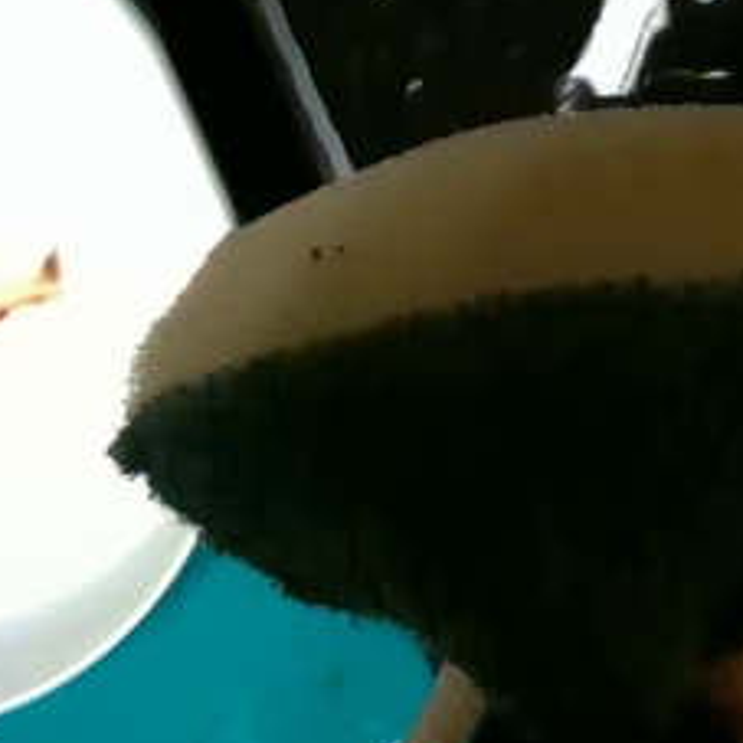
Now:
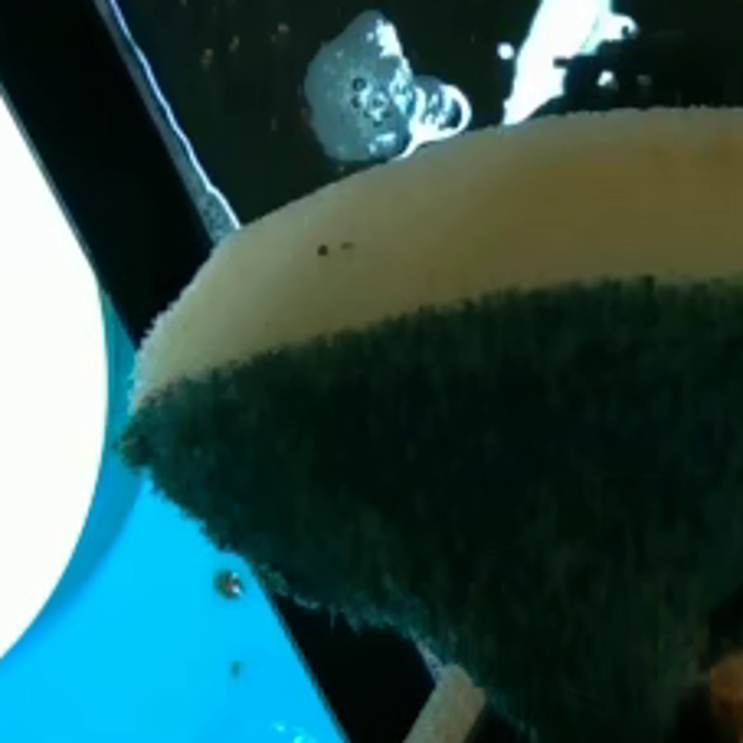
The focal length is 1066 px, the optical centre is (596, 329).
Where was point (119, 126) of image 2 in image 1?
[270, 124]
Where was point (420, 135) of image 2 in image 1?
hidden
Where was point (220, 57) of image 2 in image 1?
[370, 60]
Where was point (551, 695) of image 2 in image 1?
on the gripper
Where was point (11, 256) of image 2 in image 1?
[151, 247]
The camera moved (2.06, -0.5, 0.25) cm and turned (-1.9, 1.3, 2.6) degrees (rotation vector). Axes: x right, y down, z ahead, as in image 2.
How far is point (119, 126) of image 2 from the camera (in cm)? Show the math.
Match in image 1: (270, 124)
Lens distortion: small
Corrected for the turn = (270, 124) rotated by (1.9, -1.3, -2.6) degrees = (231, 101)
Shift in x = 231 − 119 = 112 px
Pixels from centre = 231 − 596 = -365 px
Depth = (focal length × move right − pixels from centre × move ahead) / shift = (1066 × 2.06 − (-365) × 0.25) / 112 = (2195.96 − (-91.25)) / 112 = 2287.21 / 112 = 20.4 cm
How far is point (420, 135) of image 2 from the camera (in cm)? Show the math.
Match in image 1: hidden, so can't triangulate
Estimated depth ≈ 20.9 cm
